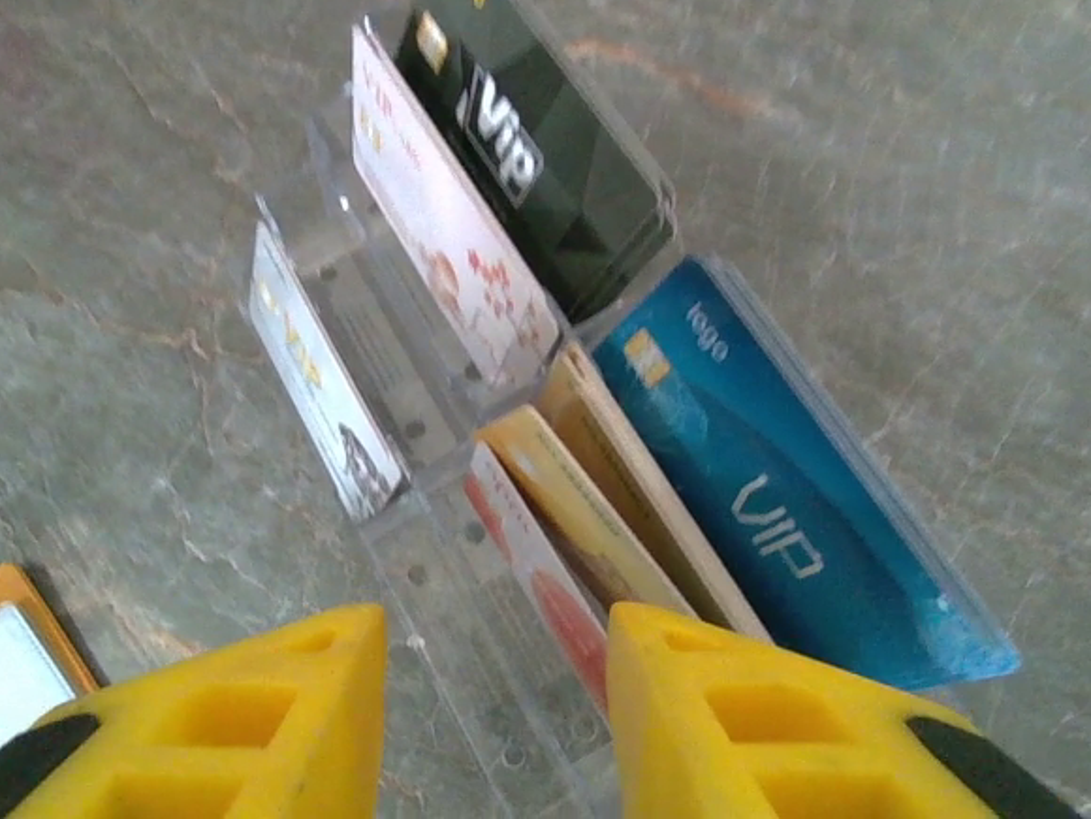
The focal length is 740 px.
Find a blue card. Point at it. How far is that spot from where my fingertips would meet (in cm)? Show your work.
Where the fingertips would meet: at (499, 637), depth ~ 9.3 cm
Blue card: at (809, 522), depth ~ 13.9 cm
Forward = object depth - fingertip depth = 13.9 - 9.3 = 4.6 cm
Right of the fingertips ~ 5.9 cm
Down from the fingertips ~ -0.5 cm
Total distance = sqrt(forward**2 + right**2 + down**2) = sqrt(4.6**2 + 5.9**2 + (-0.5)**2) = 7.5 cm
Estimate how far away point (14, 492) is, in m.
0.260
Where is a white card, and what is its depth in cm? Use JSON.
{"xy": [471, 264], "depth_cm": 18.0}
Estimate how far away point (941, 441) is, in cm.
23.8
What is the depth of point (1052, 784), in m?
0.210
